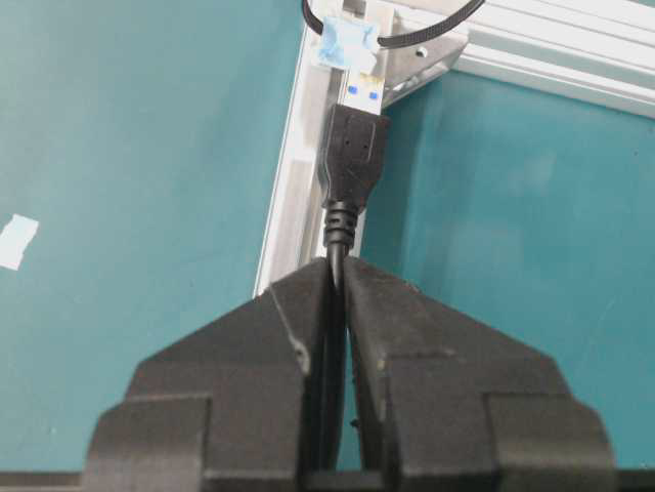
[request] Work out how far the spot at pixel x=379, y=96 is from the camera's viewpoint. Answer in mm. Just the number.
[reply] 218
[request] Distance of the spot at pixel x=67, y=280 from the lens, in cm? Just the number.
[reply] 21.4
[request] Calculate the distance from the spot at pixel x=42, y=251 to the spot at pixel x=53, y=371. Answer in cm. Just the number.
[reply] 3.9
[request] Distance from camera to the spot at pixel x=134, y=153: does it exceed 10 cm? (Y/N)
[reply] Y
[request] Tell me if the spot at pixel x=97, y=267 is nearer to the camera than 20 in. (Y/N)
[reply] Y
